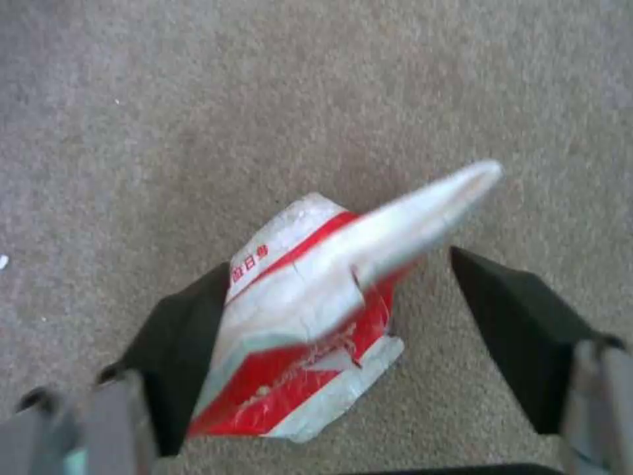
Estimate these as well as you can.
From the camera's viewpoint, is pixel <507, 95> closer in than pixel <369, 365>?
No
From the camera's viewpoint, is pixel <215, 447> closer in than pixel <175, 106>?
Yes
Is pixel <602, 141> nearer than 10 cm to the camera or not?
No
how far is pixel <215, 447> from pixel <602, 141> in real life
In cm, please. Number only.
27.1
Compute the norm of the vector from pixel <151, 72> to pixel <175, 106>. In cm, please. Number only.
2.5
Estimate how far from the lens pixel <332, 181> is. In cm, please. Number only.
19.7
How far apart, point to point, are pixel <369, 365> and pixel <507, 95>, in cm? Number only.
15.8
